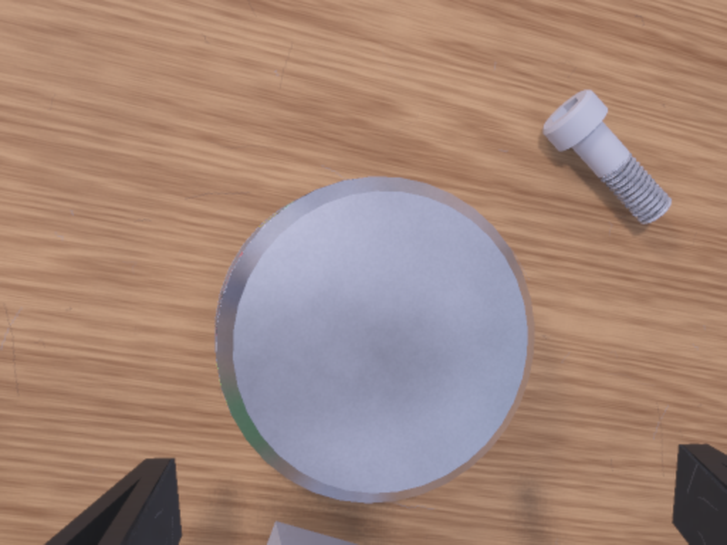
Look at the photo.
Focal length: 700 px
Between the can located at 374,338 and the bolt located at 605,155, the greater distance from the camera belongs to the bolt.
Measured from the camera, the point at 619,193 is 216 mm away.
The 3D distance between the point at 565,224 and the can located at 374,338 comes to 85 mm.
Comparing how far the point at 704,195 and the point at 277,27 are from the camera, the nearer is the point at 277,27.
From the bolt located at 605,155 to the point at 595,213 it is 23 mm.
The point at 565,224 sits 224 mm from the camera.
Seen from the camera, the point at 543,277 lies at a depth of 223 mm.
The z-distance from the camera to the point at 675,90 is 231 mm.
